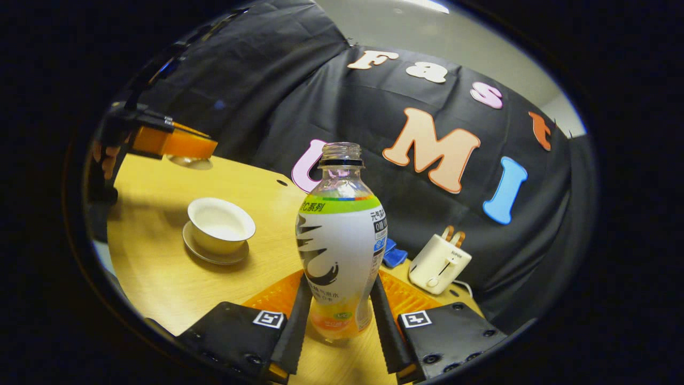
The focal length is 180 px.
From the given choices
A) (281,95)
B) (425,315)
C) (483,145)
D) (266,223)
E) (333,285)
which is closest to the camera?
(425,315)

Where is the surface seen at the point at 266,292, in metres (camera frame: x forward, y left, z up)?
(0.090, 0.052, -0.073)

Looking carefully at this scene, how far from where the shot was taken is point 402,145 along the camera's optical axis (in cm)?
71.1

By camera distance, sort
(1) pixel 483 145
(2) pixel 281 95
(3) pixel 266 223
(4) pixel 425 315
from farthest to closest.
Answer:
(2) pixel 281 95, (1) pixel 483 145, (3) pixel 266 223, (4) pixel 425 315

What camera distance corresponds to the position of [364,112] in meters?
0.725

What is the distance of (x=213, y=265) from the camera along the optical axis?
6.50 inches

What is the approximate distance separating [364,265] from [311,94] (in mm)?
954

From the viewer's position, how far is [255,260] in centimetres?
23.0

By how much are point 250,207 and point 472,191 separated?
2.750 ft

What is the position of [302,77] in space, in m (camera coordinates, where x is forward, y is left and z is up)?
(0.754, 0.238, 0.797)

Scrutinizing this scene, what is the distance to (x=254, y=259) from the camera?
0.232 metres

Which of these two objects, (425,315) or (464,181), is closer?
(425,315)

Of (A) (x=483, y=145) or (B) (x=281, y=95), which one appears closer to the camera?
(A) (x=483, y=145)

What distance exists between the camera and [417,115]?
68.6 cm

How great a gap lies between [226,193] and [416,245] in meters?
0.763

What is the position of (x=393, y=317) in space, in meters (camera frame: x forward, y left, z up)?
(0.068, -0.027, -0.075)

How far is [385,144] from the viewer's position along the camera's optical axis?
0.725 meters

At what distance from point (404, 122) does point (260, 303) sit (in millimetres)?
852

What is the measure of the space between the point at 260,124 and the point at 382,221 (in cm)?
99.1

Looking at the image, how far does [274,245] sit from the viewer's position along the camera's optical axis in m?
0.299

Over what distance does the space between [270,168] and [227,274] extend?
2.463ft

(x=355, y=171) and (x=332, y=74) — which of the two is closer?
(x=355, y=171)

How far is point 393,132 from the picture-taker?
0.712 meters
